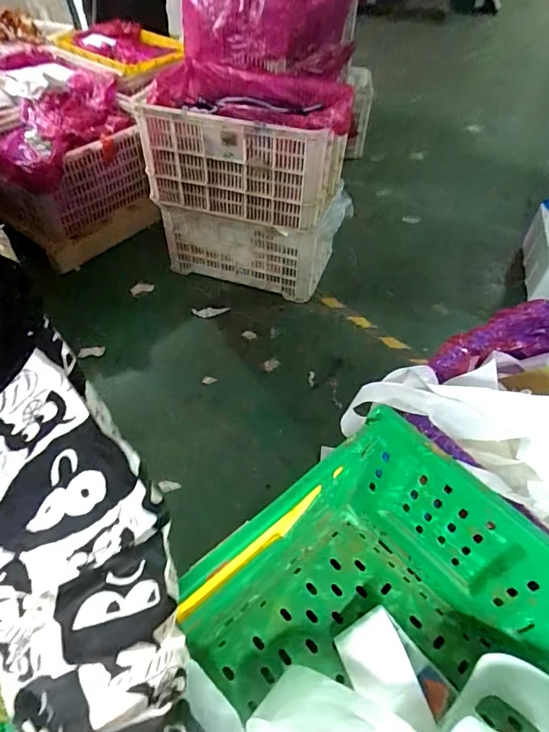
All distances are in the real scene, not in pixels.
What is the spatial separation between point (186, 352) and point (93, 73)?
1.295 meters

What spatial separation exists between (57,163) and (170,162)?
0.478 meters

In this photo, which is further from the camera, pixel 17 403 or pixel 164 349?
pixel 164 349

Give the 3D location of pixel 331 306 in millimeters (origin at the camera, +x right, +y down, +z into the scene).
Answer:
(212, -222, 1783)

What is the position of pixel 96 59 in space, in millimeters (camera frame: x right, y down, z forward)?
(-773, -1334, 2066)

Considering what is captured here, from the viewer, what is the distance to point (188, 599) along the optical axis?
0.394 m

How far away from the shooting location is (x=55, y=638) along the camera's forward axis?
0.251m

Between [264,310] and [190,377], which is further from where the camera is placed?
[264,310]

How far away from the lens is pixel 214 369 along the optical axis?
5.378 feet

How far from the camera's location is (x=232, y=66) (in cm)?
158.8

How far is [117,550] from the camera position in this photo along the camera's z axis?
25.8 cm

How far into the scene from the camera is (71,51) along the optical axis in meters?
2.150

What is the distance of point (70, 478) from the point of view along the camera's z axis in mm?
225

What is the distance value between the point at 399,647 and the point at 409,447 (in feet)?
0.706

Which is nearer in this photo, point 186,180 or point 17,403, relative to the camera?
point 17,403

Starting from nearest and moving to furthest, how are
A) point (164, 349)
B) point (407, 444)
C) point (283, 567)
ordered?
point (407, 444), point (283, 567), point (164, 349)

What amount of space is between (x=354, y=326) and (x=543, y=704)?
1387 millimetres

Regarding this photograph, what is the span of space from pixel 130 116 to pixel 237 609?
1782 millimetres

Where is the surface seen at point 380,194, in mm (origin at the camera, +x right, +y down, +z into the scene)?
(499, -806, 2235)

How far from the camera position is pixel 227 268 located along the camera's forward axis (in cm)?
183.0

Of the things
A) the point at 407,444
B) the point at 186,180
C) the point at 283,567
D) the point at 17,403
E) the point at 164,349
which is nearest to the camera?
the point at 17,403

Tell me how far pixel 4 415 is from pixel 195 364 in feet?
4.896

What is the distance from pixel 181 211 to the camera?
164.5cm
